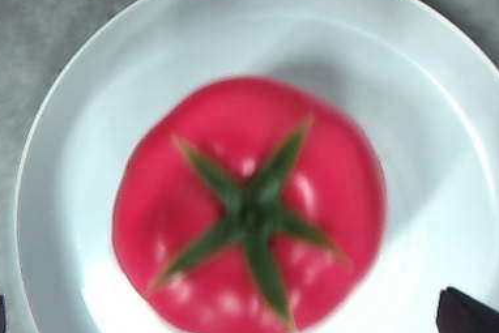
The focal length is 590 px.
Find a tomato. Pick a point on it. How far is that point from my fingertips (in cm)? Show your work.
Where the fingertips would meet: pixel (225, 308), depth ≈ 12.3 cm
Tomato: pixel (250, 220), depth ≈ 15.9 cm
Forward = object depth − fingertip depth = 15.9 − 12.3 = 3.6 cm
Right of the fingertips ≈ 0.7 cm
Down from the fingertips ≈ -1.5 cm
Distance = √(forward² + right² + down²) = √(3.6² + 0.7² + (-1.5)²) = 4.0 cm
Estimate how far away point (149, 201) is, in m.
0.167
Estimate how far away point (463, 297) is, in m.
0.114
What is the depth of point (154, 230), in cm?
16.5
